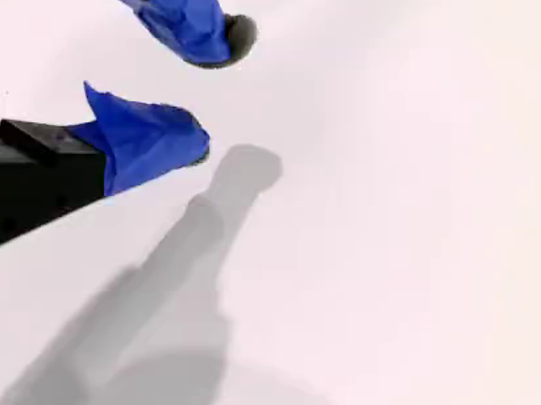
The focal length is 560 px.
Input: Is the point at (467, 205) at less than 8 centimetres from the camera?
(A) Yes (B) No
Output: B
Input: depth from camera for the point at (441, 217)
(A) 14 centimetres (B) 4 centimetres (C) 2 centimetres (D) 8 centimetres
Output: A
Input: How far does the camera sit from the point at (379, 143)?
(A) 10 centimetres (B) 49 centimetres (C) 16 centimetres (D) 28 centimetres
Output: C
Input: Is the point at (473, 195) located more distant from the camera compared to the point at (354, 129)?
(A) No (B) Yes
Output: A
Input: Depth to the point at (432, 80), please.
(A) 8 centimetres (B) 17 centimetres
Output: B
